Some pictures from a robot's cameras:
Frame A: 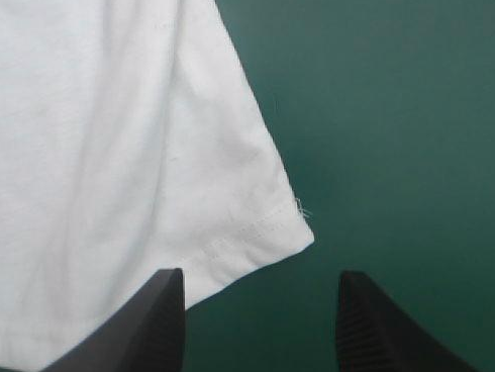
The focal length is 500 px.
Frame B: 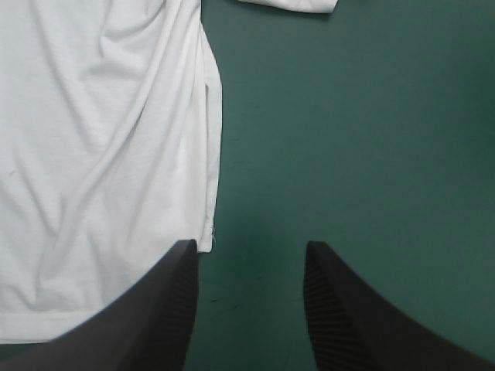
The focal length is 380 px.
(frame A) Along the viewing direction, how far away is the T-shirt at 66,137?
around 22.3 centimetres

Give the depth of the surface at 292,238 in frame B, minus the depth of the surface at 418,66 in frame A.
11.7 centimetres

